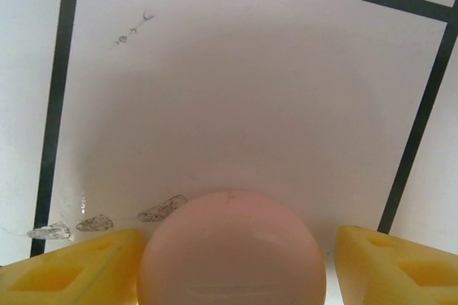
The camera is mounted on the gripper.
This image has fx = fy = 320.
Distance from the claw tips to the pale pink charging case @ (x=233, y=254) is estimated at 0.7 in.
